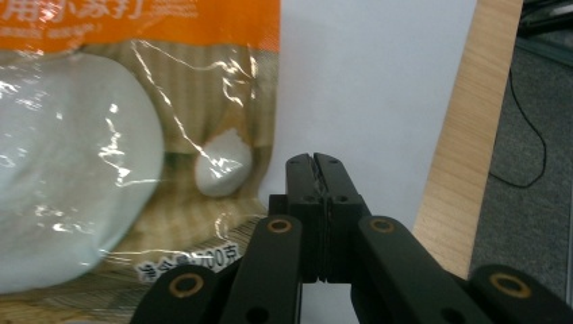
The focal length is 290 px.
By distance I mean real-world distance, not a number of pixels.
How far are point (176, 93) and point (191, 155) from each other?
0.076ft

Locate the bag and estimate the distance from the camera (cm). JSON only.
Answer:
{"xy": [100, 147], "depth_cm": 9.2}

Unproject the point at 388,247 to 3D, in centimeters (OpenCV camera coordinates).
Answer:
(2.2, 1.8, 6.2)

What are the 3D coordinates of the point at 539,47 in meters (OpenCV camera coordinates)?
(1.007, -0.452, 1.158)

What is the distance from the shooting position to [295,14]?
0.16 metres

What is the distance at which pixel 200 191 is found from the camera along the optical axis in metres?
0.10

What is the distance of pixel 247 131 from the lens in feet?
0.35

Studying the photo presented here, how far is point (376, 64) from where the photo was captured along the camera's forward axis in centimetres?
15.5

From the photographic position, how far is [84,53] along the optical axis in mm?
105

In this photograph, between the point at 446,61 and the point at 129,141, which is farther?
the point at 446,61

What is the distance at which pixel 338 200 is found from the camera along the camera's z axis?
0.262 feet

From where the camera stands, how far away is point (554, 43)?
1175 millimetres

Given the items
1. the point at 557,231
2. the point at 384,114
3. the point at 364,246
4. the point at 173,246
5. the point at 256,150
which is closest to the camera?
the point at 364,246

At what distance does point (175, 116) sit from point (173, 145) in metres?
0.01

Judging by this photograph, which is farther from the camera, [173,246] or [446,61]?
[446,61]

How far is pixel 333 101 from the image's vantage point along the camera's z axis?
0.475 ft

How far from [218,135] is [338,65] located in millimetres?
82

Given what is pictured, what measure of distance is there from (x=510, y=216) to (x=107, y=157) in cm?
110.5
